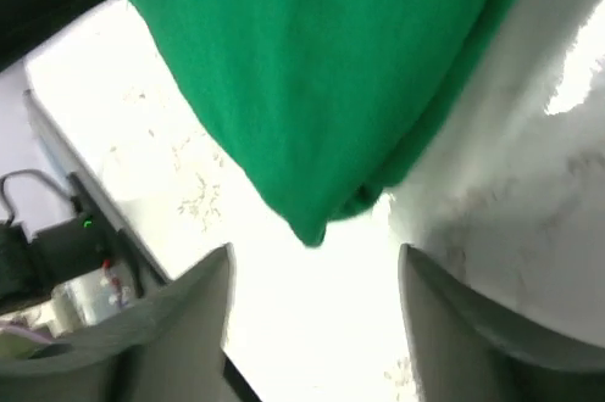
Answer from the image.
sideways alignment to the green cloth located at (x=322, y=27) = Right 2 millimetres.
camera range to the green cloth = 125 millimetres.
